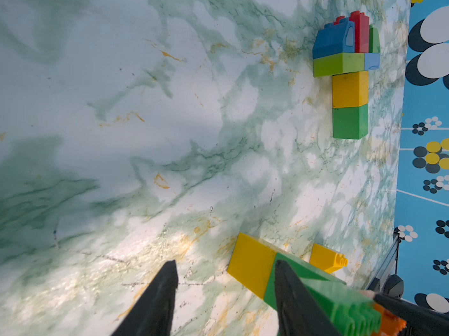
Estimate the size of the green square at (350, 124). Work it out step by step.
Actual span ≈ 3.7 cm
Opposite edges: (350, 107), (350, 138)
Span in pixels = 138 − 107 = 31 px
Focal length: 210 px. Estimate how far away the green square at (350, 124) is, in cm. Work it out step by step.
Depth = focal length × actual span ÷ span in pixels = 210 × 3.7 ÷ 31 = 25.1 cm
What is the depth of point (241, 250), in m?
0.18
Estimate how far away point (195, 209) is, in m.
0.15
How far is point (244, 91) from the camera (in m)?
0.17
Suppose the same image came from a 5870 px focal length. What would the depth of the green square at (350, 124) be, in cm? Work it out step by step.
Depth = focal length × actual span ÷ span in pixels = 5870 × 3.7 ÷ 31 = 700.6 cm
